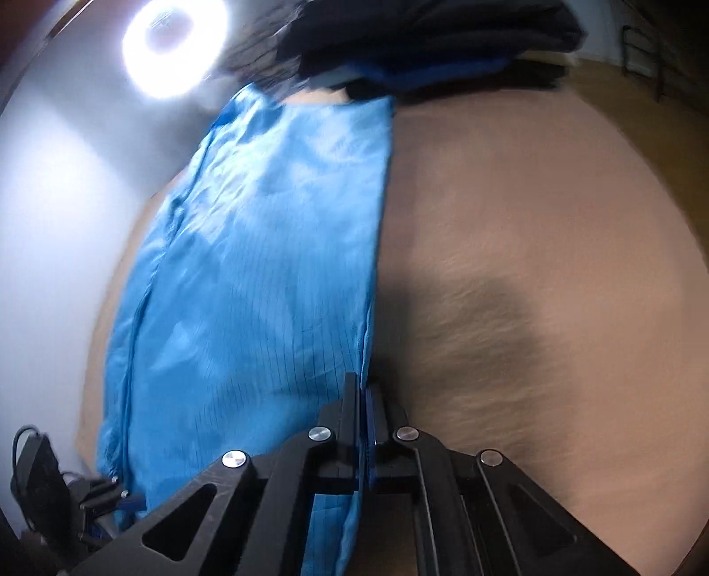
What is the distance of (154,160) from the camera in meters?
0.606

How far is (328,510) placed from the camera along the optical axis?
0.351 ft

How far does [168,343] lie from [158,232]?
0.244 metres

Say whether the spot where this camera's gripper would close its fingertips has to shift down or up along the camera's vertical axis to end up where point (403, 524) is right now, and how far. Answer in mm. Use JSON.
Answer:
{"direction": "down", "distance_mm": 67}

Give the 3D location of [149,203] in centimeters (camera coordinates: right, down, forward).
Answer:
(-59.1, -28.4, 56.6)

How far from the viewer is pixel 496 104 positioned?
16.6cm

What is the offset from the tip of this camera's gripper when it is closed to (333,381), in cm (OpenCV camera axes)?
(-1.3, 0.2, 0.3)

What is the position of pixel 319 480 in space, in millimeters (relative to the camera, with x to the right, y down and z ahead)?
(-11, 50, 65)

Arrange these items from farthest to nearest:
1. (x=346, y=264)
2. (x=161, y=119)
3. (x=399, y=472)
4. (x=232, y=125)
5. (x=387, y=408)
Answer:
1. (x=161, y=119)
2. (x=232, y=125)
3. (x=346, y=264)
4. (x=387, y=408)
5. (x=399, y=472)

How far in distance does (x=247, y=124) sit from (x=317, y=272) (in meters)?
0.362

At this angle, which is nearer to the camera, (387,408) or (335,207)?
(387,408)

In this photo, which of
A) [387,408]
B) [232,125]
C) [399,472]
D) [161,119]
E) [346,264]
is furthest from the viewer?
[161,119]

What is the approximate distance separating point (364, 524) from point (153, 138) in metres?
1.064

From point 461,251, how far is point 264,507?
0.465 ft

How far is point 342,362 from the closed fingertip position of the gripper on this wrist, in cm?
1.2

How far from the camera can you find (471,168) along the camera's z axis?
15.4 centimetres

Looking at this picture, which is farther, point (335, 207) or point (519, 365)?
point (335, 207)

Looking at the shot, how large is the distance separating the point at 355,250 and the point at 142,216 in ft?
2.397

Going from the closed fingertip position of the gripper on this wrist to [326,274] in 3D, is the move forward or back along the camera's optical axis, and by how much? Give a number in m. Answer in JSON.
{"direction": "forward", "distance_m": 0.032}

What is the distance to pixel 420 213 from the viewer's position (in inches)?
6.25

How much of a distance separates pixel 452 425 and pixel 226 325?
156 mm

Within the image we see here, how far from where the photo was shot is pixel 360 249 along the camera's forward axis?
160 millimetres

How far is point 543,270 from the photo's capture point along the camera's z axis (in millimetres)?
113

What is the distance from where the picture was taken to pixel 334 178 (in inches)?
8.05

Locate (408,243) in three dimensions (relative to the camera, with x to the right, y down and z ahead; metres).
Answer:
(0.030, -0.035, 0.155)

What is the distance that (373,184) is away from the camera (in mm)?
183

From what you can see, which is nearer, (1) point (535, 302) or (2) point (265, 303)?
(1) point (535, 302)
